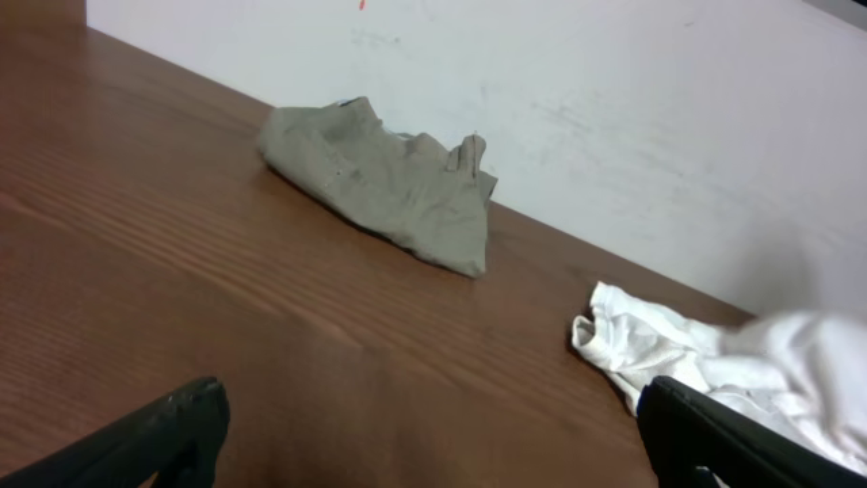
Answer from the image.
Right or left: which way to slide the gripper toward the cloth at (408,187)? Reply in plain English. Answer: Left, as far as I can tell.
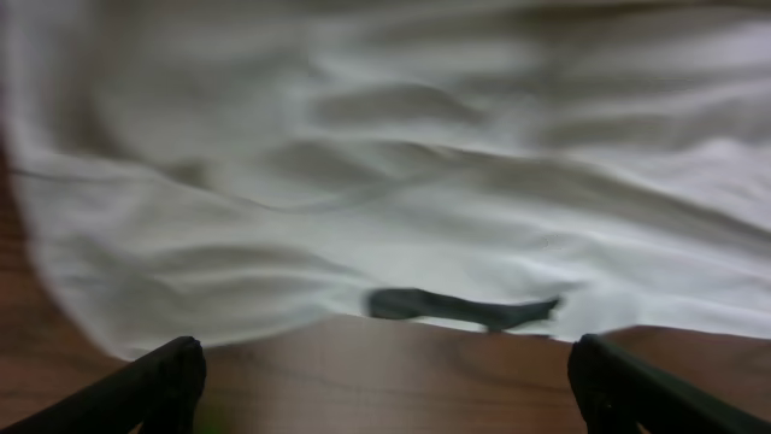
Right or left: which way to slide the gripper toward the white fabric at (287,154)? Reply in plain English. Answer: Left, as far as I can tell.
